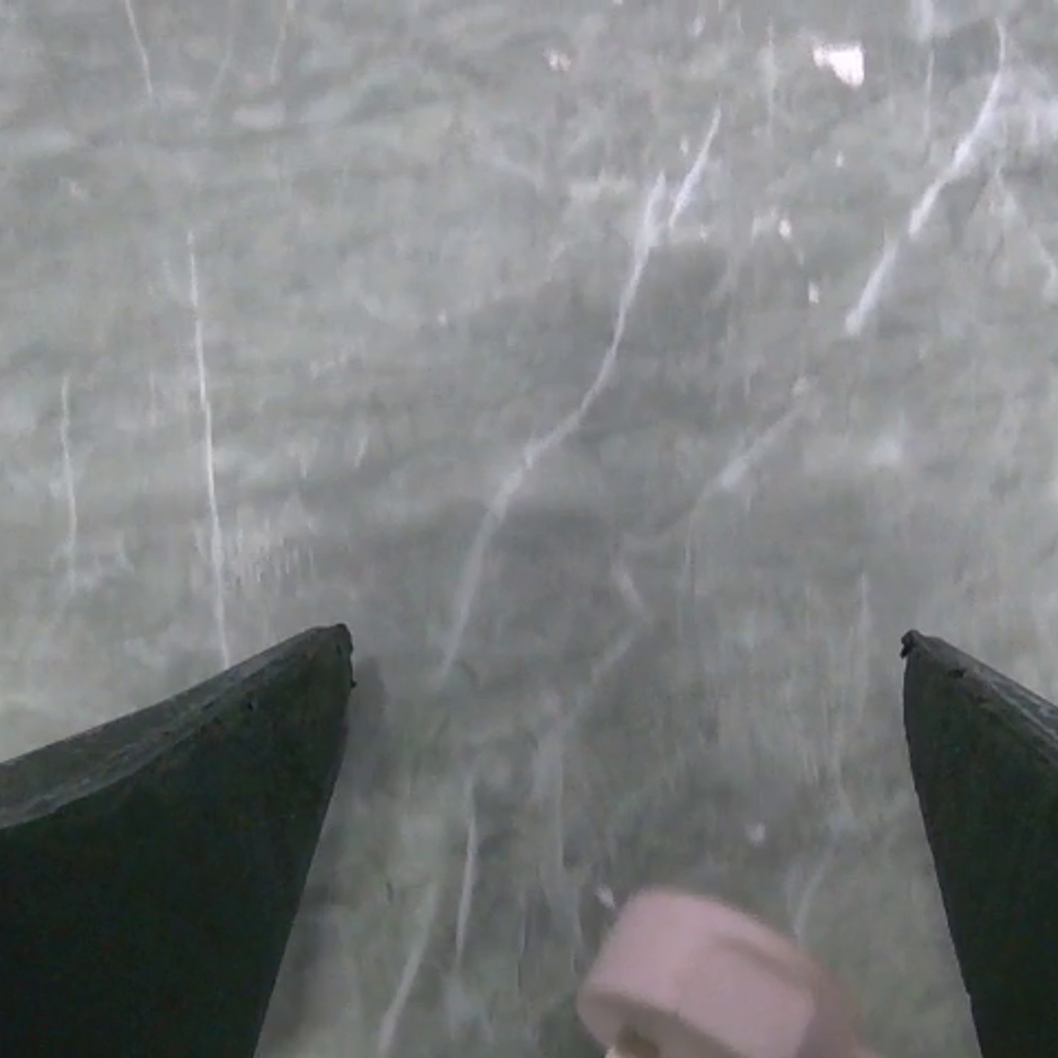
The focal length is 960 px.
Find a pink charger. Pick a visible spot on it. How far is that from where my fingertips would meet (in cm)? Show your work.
Where the fingertips would meet: at (624, 647), depth: about 14.9 cm
Pink charger: at (708, 990), depth: about 11.8 cm
Ahead = object depth - fingertip depth = 11.8 - 14.9 = -3.1 cm
Right of the fingertips: about 1.2 cm
Down from the fingertips: about 3.9 cm
Total distance = sqrt(ahead^2 + right^2 + down^2) = sqrt((-3.1)^2 + 1.2^2 + 3.9^2) = 5.1 cm
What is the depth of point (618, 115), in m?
0.200
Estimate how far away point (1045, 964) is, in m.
0.093
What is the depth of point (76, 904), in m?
0.080
